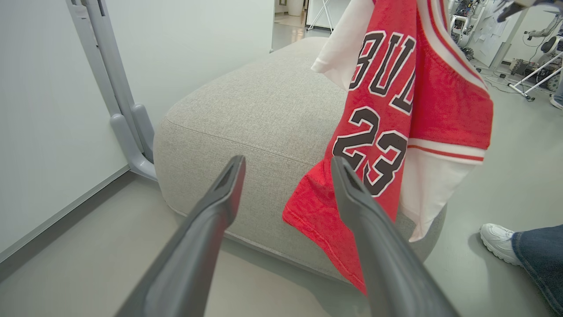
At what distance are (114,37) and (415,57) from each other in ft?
2.122

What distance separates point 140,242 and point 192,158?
32.9 cm

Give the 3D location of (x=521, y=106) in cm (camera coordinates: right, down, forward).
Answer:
(193.5, -36.2, 163.3)

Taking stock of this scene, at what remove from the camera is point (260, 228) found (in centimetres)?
39.7

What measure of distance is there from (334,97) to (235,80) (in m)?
0.225

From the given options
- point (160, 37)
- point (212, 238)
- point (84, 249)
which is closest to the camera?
point (212, 238)

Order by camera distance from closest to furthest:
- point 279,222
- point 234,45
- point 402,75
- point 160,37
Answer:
point 402,75 → point 279,222 → point 160,37 → point 234,45

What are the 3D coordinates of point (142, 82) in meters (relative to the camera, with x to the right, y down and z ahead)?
(-0.402, -0.201, 0.611)

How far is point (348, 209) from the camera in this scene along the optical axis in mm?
85

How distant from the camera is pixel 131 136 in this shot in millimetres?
607

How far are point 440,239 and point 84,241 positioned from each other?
3.145 ft

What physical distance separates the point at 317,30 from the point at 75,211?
12.861 ft

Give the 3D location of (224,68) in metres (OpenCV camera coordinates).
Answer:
(-0.255, -0.367, 0.950)

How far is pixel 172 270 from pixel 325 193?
260mm

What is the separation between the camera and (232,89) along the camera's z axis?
1.488 feet

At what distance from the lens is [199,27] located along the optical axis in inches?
29.51

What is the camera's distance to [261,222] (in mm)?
384

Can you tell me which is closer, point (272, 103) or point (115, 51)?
point (272, 103)

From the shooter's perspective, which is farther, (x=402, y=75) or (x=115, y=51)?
(x=115, y=51)

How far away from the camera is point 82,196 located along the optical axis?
0.531 meters

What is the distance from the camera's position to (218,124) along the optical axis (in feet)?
1.240

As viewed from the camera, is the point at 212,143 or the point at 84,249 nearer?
the point at 212,143

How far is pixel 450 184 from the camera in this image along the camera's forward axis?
200 millimetres
